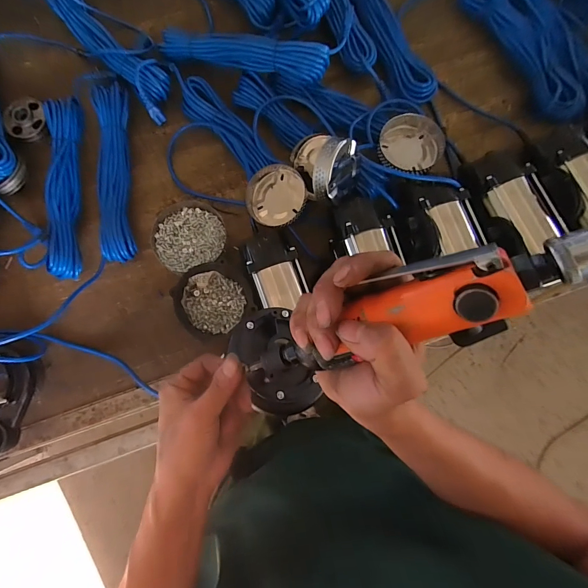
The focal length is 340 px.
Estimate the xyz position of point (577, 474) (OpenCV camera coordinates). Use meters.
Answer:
(1.183, 0.754, 1.551)

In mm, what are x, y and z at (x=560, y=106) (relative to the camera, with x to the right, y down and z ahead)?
(485, -347, 657)

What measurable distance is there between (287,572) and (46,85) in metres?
0.99

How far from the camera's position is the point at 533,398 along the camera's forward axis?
1.52 metres

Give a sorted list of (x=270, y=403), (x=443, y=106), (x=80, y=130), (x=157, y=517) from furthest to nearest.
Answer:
(x=443, y=106) → (x=80, y=130) → (x=270, y=403) → (x=157, y=517)

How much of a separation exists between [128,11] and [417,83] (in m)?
0.65

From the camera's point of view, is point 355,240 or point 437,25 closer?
point 355,240

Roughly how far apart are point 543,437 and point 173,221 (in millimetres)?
1689

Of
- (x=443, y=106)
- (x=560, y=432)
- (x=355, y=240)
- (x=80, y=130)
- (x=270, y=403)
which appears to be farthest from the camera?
(x=560, y=432)

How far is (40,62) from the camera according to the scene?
2.257 ft

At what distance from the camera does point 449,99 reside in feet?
2.30

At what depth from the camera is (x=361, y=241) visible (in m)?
0.57

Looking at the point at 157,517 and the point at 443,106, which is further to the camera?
the point at 443,106

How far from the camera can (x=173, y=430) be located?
0.28 m

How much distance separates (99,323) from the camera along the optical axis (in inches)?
23.98

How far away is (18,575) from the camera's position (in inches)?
51.99

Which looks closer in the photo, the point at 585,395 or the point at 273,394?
the point at 273,394

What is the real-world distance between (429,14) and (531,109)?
288mm

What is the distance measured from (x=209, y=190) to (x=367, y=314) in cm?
53.4

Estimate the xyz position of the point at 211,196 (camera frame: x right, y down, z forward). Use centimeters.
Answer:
(-16.6, -19.4, 65.0)

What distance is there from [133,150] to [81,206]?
0.15 metres

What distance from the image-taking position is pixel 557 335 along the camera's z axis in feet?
5.23

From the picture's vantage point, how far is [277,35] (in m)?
0.69
